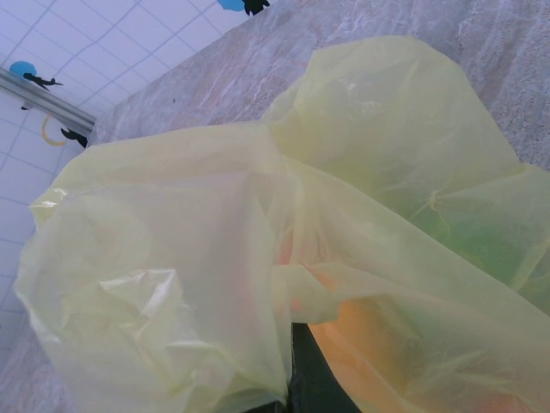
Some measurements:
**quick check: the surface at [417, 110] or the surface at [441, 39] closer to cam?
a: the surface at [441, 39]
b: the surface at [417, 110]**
b

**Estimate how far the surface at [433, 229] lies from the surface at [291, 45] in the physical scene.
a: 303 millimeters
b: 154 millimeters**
a

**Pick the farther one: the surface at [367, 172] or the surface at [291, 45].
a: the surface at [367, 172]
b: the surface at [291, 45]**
b

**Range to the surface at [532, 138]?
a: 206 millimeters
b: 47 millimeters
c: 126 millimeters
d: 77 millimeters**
a

